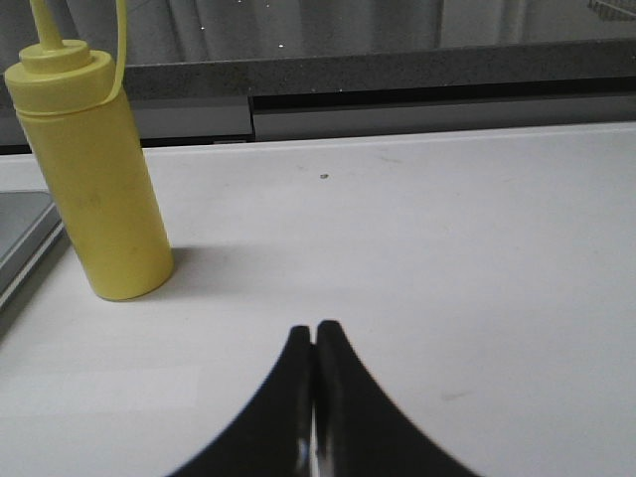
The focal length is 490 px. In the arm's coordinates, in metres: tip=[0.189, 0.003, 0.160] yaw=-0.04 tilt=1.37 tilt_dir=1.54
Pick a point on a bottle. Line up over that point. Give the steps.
Bottle: pixel (94, 189)
Where the gripper would land: below the picture
Error right in the picture ~ -0.140 m
Error up in the picture ~ 0.185 m
Picture right, in the arm's axes = (cos(yaw), sin(yaw)) = (cos(-0.04), sin(-0.04)) = (0.999, -0.040)
Picture up, in the arm's axes = (-sin(yaw), cos(yaw)) = (0.040, 0.999)
Move = error right * picture right + error up * picture up = -0.140 * (0.999, -0.040) + 0.185 * (0.040, 0.999) = (-0.132, 0.190) m
Goal = tip + move = (0.189, 0.003) + (-0.132, 0.190) = (0.057, 0.193) m
Distance to move = sqrt((-0.132)**2 + 0.190**2) = 0.231 m
Lined up to begin with (within 0.02 m)? 0.231 >= 0.02, so no
